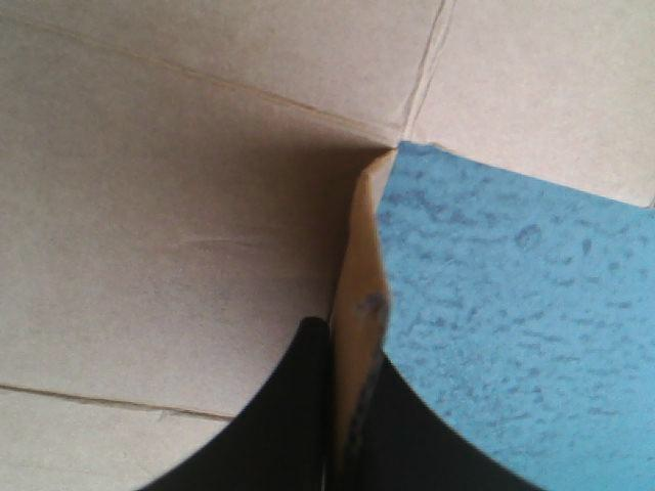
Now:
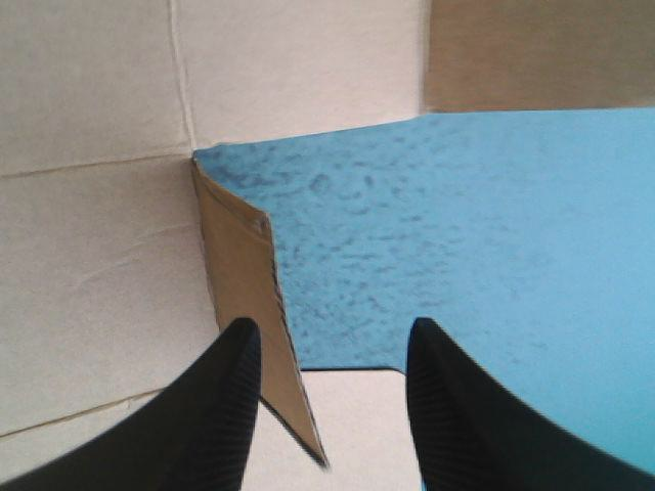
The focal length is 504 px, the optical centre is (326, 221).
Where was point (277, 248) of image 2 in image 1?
[451, 305]
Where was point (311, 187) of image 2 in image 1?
[517, 239]
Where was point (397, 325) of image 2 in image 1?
[554, 428]
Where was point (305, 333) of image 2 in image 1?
[448, 413]
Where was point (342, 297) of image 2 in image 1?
[505, 380]
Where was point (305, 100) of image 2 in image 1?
[550, 128]
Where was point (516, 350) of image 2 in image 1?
out of view
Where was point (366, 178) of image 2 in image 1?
[585, 242]
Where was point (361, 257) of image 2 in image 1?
[544, 337]
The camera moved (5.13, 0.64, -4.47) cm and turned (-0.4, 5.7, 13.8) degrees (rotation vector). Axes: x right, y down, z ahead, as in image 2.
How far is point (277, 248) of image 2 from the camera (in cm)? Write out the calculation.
Same point in image 1: (451, 305)
Lens distortion: small
Corrected for the turn = (451, 305) rotated by (0.4, -5.7, -13.8) degrees = (415, 274)
Disparity in x = 415 − 277 = 138 px
Pixels from centre = 415 − 326 = 89 px
Depth = (focal length × move right − pixels from centre × move ahead) / disparity = (504 × 5.13 − 89 × (-4.47)) / 138 = (2585.52 − (-397.83)) / 138 = 2983.35 / 138 = 21.6 cm
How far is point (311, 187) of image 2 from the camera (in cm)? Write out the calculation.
Same point in image 1: (517, 239)
Lens distortion: small
Corrected for the turn = (517, 239) rotated by (0.4, -5.7, -13.8) degrees = (460, 196)
Disparity in x = 460 − 311 = 149 px
Pixels from centre = 460 − 326 = 134 px
Depth = (focal length × move right − pixels from centre × move ahead) / disparity = (504 × 5.13 − 134 × (-4.47)) / 149 = (2585.52 − (-598.98)) / 149 = 3184.5 / 149 = 21.4 cm
